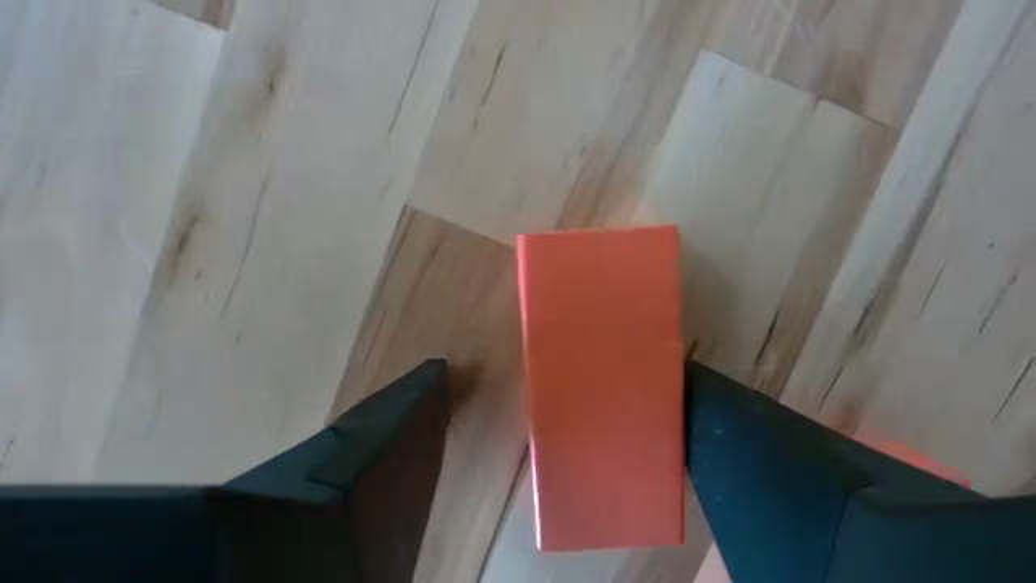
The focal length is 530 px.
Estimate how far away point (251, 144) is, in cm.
10.1
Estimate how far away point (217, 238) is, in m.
0.104
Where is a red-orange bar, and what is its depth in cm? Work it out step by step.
Position in the image: (599, 381)
Endpoints: (597, 230), (613, 547)
Size in pixels = √((613 - 597)² + (547 - 230)²) = 317 px
Physical size ≈ 5.8 cm
Depth = focal length · physical size / size in pixels = 530 · 5.8 / 317 = 9.7 cm
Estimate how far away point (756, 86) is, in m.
0.099
